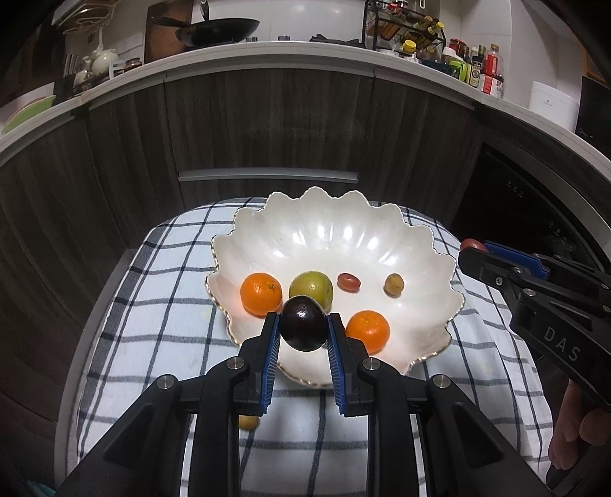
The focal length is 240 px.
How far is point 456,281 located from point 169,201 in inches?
34.06

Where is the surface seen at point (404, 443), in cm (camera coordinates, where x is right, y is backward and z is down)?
(2.6, -4.1, 4.6)

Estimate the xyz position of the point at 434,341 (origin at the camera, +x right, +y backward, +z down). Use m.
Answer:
(0.124, -0.187, 0.076)

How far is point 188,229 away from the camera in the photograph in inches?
14.18

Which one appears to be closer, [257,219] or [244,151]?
[257,219]

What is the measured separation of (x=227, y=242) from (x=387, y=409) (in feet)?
0.802

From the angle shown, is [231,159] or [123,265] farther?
[123,265]

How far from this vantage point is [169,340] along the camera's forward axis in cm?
22.2

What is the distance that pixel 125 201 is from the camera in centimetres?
70.0

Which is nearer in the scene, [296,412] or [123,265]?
[296,412]

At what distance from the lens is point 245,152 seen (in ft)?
2.067

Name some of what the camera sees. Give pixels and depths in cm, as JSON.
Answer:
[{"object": "scalloped bowl", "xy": [382, 226], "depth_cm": 33.2}, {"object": "dark plum", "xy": [303, 323], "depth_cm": 10.9}]

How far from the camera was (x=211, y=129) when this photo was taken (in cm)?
56.9

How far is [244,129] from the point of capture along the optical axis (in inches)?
22.75

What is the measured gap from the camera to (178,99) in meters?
0.485

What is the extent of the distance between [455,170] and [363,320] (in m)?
0.739

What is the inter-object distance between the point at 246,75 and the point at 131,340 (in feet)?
2.085

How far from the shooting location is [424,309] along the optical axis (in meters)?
0.247
